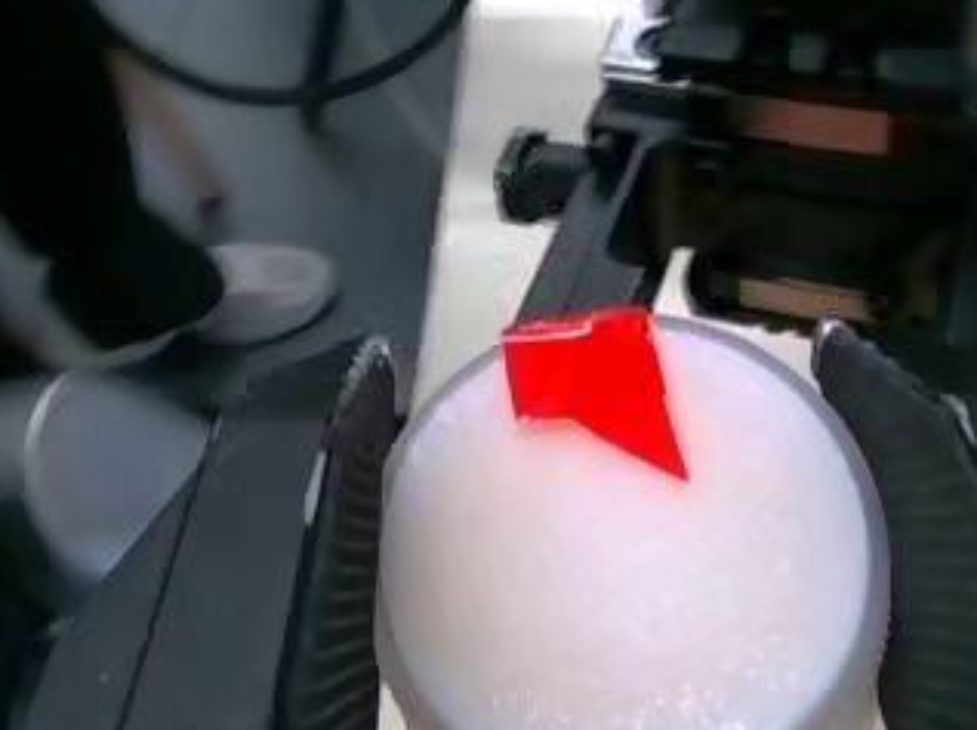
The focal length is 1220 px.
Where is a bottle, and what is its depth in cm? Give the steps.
Location: (627, 648)
Edge pixels: (386, 677), (873, 672)
Span in pixels = √((873 − 386)² + (677 − 672)²) = 487 px
Physical span ≈ 3.3 cm
Depth = focal length × physical span ÷ span in pixels = 1220 × 3.3 ÷ 487 = 8.3 cm
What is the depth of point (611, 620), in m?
0.080
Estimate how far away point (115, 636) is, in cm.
6.6
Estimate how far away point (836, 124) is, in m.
0.145
